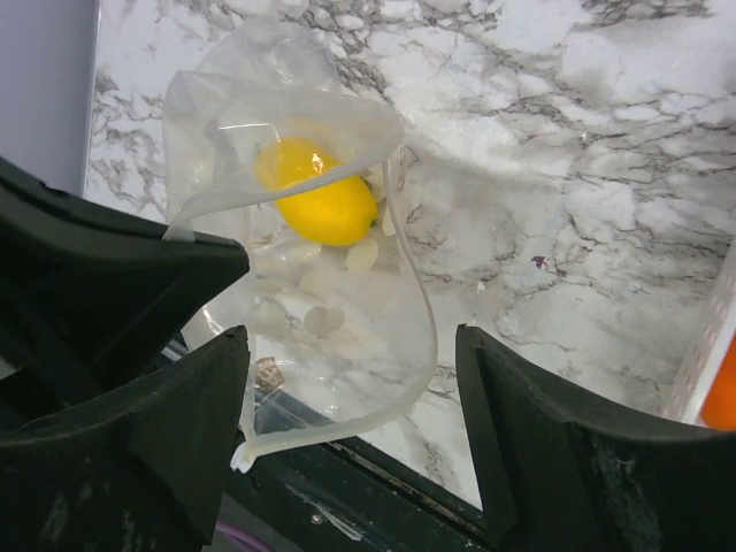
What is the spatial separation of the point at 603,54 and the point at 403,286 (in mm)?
211

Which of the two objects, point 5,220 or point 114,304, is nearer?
point 5,220

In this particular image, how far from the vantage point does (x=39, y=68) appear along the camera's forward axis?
50.5cm

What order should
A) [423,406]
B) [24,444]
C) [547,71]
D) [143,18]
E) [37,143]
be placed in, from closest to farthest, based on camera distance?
[24,444] < [547,71] < [423,406] < [143,18] < [37,143]

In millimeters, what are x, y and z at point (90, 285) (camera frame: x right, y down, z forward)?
(-90, 2, 143)

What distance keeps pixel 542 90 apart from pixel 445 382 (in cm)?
22.7

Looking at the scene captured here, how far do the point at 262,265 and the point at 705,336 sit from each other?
1.115 ft

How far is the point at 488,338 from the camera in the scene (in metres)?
0.129

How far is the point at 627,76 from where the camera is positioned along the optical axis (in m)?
0.278

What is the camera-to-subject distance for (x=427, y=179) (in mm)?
347

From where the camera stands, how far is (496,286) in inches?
13.22

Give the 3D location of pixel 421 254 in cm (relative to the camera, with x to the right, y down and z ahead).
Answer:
(4.0, -1.9, 35.8)

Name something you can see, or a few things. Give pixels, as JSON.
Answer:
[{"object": "yellow fruit", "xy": [319, 194]}]

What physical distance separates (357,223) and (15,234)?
0.768ft

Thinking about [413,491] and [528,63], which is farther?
[413,491]

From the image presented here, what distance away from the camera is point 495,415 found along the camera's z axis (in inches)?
4.08

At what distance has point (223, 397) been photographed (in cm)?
12.2

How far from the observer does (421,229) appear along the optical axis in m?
0.355
